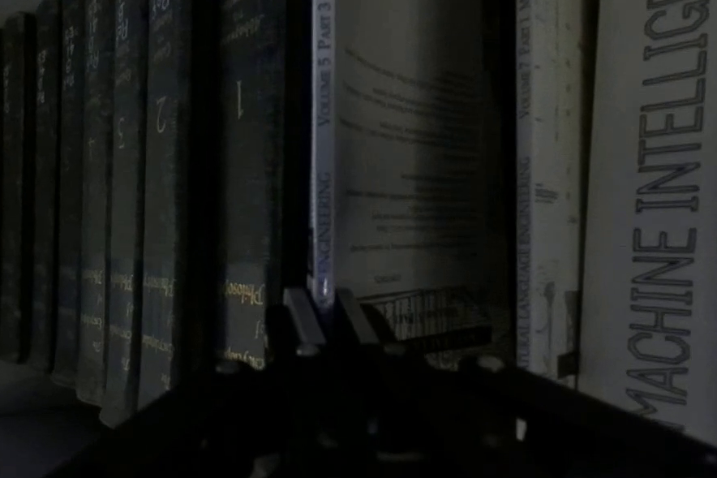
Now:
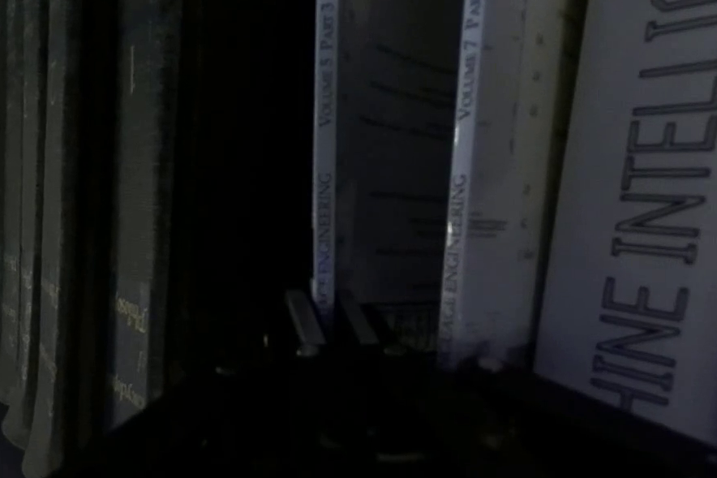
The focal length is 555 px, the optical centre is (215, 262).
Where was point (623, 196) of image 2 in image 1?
[640, 169]
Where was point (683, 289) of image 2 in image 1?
[692, 229]
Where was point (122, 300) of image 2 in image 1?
[233, 284]
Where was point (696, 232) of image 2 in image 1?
[696, 188]
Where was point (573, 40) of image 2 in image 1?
[589, 62]
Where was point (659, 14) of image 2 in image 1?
[651, 41]
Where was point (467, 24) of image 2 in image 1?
[520, 52]
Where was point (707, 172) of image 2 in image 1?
[699, 145]
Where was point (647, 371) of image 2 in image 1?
[672, 293]
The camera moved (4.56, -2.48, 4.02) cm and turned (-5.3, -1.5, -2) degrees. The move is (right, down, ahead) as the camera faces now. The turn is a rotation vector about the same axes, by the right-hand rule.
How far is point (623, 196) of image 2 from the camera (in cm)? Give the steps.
In image 1: (640, 169)
Lens distortion: small
Without the rotation = (640, 169) rotated by (5.3, 1.5, 2) degrees = (676, 129)
Disparity in y = 129 - 196 = -67 px
Pixels from centre = 129 - 262 = -133 px
Depth = (focal length × move down - pixels from centre × move ahead) / disparity = (555 × (-2.48) - (-133) × 4.02) / (-67) = (-1376.4 - (-534.66)) / (-67) = -841.74 / (-67) = 12.6 cm
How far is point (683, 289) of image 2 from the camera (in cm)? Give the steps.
In image 1: (692, 229)
Lens distortion: small
Without the rotation = (692, 229) rotated by (5.3, 1.5, 2) degrees = (724, 193)
Disparity in y = 193 - 289 = -96 px
Pixels from centre = 193 - 262 = -69 px
Depth = (focal length × move down - pixels from centre × move ahead) / disparity = (555 × (-2.48) - (-69) × 4.02) / (-96) = (-1376.4 - (-277.38)) / (-96) = -1099.02 / (-96) = 11.4 cm
